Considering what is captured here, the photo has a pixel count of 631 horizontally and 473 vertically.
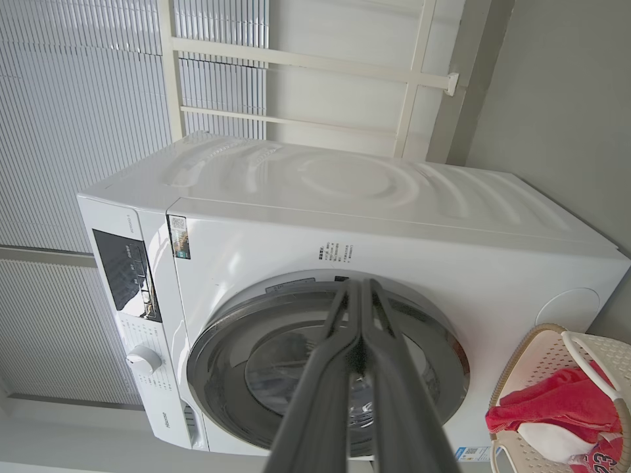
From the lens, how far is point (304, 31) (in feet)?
4.333

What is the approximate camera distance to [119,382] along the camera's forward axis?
2.284 m

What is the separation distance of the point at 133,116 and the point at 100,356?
1.598m

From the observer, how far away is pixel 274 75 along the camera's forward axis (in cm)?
139.6

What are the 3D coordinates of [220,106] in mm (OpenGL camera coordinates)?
(-398, 549, -1460)

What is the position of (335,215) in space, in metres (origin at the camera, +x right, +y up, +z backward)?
(0.031, 0.031, -0.501)

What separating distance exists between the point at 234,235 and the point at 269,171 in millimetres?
243

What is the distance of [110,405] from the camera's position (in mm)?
2338

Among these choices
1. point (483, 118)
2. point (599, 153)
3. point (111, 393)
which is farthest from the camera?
point (111, 393)

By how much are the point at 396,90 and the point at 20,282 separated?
7.611 ft

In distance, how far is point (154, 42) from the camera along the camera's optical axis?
1413 mm

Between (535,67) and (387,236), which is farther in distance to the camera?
(535,67)

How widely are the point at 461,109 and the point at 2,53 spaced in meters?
1.900

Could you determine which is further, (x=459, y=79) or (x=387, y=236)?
(x=459, y=79)

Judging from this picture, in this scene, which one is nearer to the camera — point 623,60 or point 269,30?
point 623,60

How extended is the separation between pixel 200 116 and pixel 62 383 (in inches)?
86.22

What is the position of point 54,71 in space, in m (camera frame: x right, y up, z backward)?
(-1.102, 0.700, -1.497)

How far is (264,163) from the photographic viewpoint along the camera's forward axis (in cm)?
72.9

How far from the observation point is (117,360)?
7.179ft

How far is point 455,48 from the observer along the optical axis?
1254mm

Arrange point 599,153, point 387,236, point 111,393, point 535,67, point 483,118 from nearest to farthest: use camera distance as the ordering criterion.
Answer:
point 387,236, point 599,153, point 535,67, point 483,118, point 111,393

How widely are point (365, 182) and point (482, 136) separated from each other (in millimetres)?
683

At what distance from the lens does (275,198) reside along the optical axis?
54.3cm
